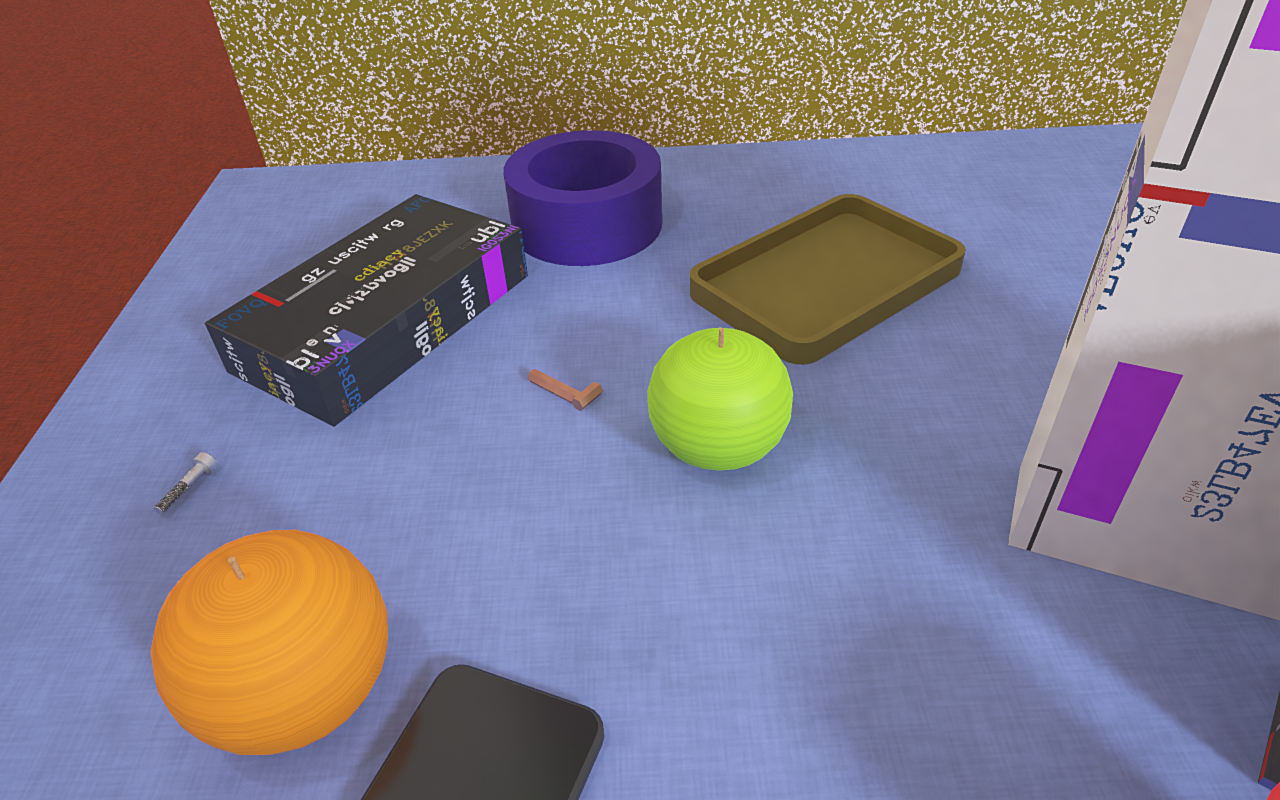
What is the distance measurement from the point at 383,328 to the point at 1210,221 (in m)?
0.39

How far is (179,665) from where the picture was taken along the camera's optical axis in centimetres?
30.1

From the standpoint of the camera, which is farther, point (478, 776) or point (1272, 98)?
point (478, 776)

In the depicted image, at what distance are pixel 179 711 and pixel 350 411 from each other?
0.696ft

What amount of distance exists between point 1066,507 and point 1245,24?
20.2cm

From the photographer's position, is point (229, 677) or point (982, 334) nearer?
point (229, 677)

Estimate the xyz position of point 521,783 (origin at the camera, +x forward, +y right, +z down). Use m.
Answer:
(0.323, -0.044, 0.142)

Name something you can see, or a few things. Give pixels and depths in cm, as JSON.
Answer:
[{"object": "bolt", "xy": [187, 481], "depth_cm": 44.8}]

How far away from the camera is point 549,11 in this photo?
764 millimetres

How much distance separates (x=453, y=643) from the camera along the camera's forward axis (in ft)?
1.24

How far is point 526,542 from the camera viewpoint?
1.376 feet

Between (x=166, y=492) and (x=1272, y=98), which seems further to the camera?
(x=166, y=492)

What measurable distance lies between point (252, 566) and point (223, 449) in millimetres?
185

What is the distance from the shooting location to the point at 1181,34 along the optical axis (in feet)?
0.94

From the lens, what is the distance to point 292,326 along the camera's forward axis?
1.620 feet

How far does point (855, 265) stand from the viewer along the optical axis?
0.58 meters

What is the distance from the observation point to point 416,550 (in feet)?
1.37

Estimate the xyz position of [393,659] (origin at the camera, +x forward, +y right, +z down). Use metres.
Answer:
(0.374, -0.105, 0.111)
